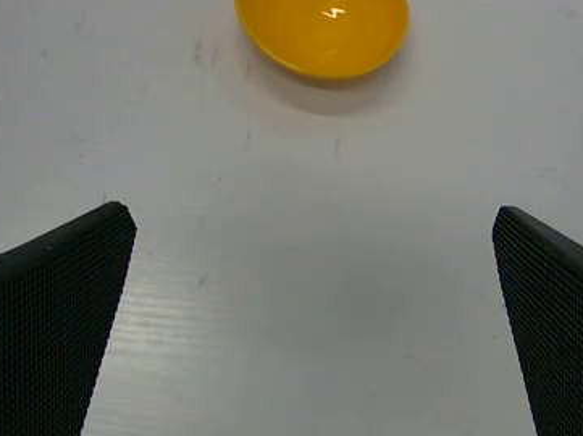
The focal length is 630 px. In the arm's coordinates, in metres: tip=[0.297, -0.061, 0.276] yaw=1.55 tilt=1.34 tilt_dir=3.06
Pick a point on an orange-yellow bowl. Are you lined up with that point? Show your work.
Orange-yellow bowl: pixel (322, 2)
Going straight down, the gripper lands at: (220, 357)
Gap right in the image ~ 0.053 m
Gap up in the image ~ 0.260 m
Image right, in the arm's axes = (cos(yaw), sin(yaw)) = (cos(1.55), sin(1.55)) = (0.021, 1.000)
Image up, in the arm's axes = (-sin(yaw), cos(yaw)) = (-1.000, 0.021)
Move = gap right * image right + gap up * image up = 0.053 * (0.021, 1.000) + 0.260 * (-1.000, 0.021) = (-0.259, 0.058) m
Goal = tip + move = (0.297, -0.061) + (-0.259, 0.058) = (0.038, -0.003) m
Distance to move = sqrt((-0.259)**2 + 0.058**2) = 0.265 m
Lined up (within 0.02 m)? 0.265 >= 0.02, so no
